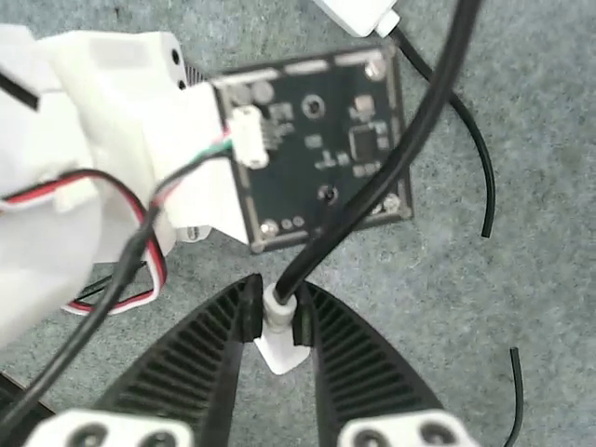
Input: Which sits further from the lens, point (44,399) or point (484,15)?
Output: Of the pair point (484,15) and point (44,399), the one farther out is point (44,399).
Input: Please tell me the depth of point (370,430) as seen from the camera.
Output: The depth of point (370,430) is 73 mm.
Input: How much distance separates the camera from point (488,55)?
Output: The camera sees point (488,55) at a depth of 219 mm.
